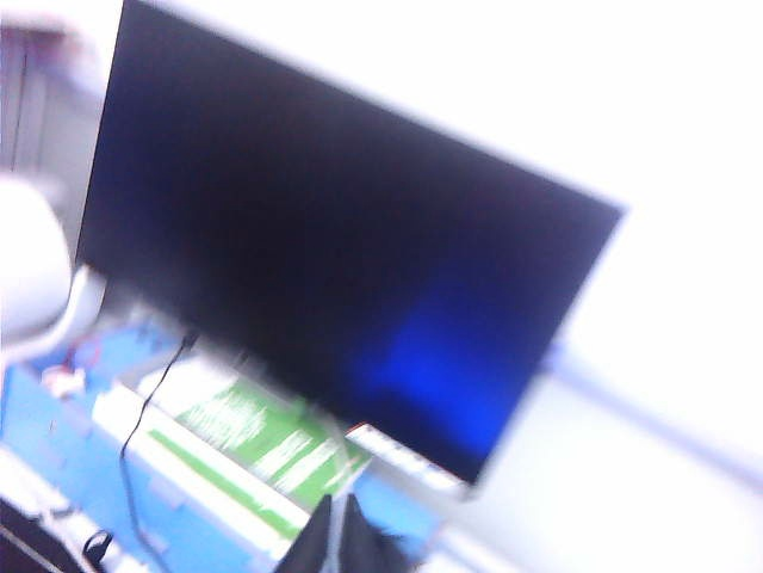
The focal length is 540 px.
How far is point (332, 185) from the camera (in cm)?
50.8
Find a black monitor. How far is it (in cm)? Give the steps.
Location: (347, 276)
Endpoints: (250, 354), (375, 104)
Size in pixels = √((375 - 250)² + (354 - 104)²) = 280 px
Real size ≈ 29.1 cm
Depth = focal length × real size / size in pixels = 540 × 29.1 / 280 = 56.1 cm
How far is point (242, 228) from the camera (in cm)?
55.8
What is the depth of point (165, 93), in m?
0.562
